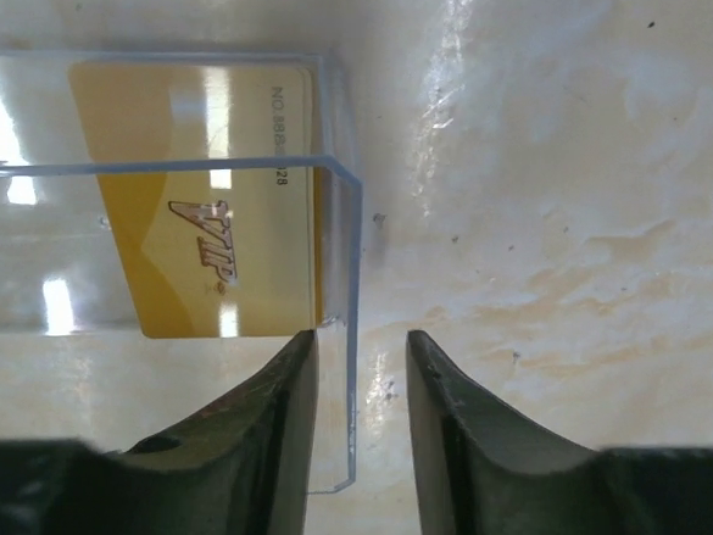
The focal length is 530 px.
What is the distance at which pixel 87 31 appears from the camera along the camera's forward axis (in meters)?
0.126

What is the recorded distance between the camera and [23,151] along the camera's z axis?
14.3 cm

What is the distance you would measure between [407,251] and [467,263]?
0.021 metres

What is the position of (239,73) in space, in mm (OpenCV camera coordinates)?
(-29, -49, 133)

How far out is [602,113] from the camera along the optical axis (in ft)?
0.474

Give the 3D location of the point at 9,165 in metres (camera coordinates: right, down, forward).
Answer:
(-0.094, -0.028, 0.145)

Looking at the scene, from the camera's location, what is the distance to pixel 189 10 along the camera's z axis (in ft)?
0.407

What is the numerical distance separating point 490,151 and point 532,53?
1.11 inches

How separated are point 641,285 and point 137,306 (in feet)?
0.561

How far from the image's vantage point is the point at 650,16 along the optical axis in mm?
130

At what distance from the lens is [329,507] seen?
262mm

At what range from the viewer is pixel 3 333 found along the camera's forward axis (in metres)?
0.181

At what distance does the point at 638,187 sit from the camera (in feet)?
0.523

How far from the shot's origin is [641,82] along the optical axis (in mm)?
139

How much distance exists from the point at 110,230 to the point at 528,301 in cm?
13.9

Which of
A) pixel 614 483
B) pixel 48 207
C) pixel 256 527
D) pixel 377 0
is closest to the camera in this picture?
pixel 614 483

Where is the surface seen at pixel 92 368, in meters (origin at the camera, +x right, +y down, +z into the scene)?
(-0.096, 0.037, 0.194)

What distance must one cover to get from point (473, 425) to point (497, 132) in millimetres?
93

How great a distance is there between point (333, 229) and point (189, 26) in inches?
2.65

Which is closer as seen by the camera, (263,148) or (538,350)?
(263,148)

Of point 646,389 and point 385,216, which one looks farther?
point 646,389

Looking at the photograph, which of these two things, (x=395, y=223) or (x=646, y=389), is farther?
(x=646, y=389)

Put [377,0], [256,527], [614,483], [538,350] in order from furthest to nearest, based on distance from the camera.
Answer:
[538,350]
[377,0]
[256,527]
[614,483]
